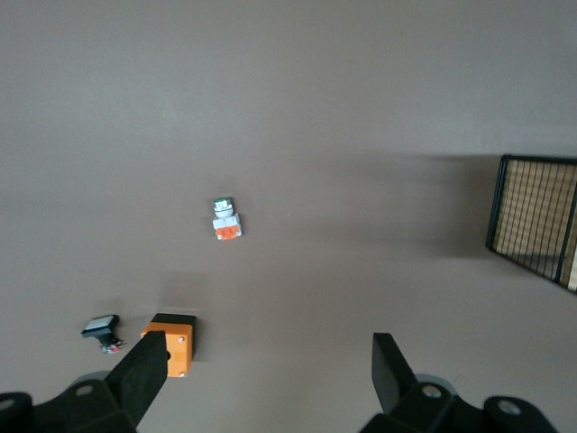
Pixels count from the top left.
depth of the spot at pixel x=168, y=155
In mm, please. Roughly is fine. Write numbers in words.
five hundred forty-one millimetres
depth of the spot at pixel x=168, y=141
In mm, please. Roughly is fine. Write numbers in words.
five hundred thirty-five millimetres
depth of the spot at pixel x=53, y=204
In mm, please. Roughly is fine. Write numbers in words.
five hundred fifty-three millimetres
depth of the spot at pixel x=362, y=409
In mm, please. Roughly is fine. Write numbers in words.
six hundred fifty-eight millimetres
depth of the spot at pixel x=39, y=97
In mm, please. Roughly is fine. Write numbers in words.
five hundred sixteen millimetres
